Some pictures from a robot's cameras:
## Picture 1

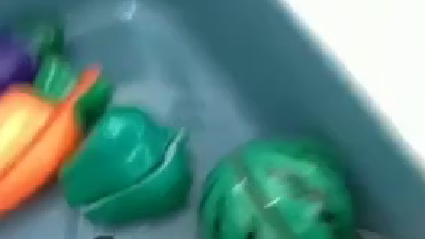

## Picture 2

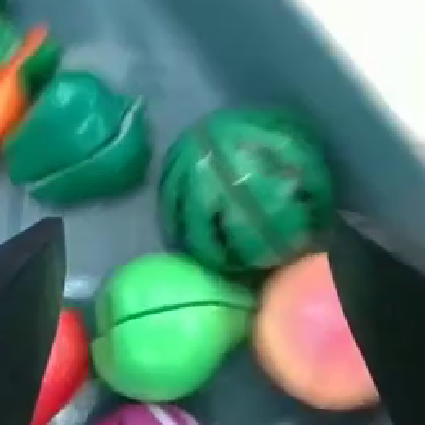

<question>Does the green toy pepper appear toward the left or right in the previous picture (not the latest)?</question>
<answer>Left.</answer>
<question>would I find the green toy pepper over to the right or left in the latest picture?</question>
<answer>Left.</answer>
